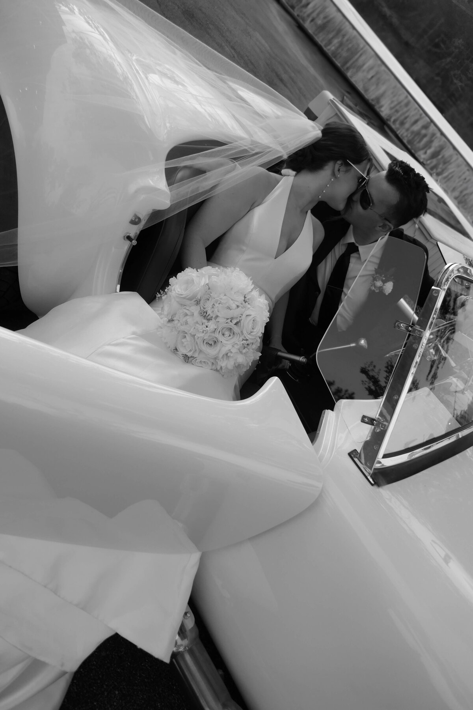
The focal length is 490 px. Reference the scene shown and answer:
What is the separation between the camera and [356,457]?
3.51 ft

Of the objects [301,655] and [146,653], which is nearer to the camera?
[301,655]

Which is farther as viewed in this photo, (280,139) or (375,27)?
(375,27)

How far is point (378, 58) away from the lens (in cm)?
392

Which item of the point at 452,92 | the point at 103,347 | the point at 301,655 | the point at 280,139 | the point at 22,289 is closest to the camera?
the point at 301,655

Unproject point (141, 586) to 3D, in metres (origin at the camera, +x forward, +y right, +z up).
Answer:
(1.06, -0.21, -0.51)

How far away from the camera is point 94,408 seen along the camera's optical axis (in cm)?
87

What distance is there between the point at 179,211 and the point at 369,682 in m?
1.30

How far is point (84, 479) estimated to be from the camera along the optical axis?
92 centimetres

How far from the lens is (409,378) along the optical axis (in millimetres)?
1063

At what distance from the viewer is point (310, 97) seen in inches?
152

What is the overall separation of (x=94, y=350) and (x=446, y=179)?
12.8 ft

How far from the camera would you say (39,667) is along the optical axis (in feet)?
3.62

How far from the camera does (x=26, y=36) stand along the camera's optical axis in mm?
1330

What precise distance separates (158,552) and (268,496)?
29 cm

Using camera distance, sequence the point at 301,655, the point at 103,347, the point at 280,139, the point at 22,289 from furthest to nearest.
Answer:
1. the point at 280,139
2. the point at 22,289
3. the point at 103,347
4. the point at 301,655

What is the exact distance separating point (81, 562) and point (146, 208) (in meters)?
0.94

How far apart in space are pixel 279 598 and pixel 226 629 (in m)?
0.20

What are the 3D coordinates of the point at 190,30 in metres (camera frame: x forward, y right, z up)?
(3.17, -0.30, 2.12)

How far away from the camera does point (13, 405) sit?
0.81m

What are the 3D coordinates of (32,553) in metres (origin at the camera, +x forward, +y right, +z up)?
(0.98, -0.41, -0.40)

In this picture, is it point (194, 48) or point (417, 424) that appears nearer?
point (417, 424)

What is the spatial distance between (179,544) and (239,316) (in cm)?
56
